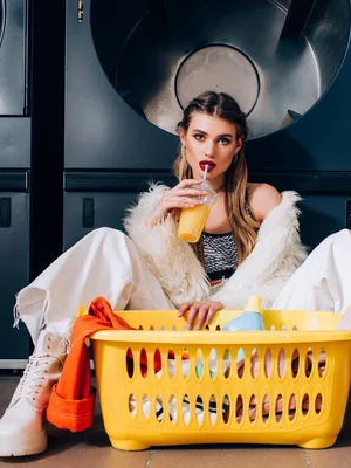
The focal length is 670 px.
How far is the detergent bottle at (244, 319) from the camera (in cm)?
123.7
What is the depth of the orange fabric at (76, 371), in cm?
107.7
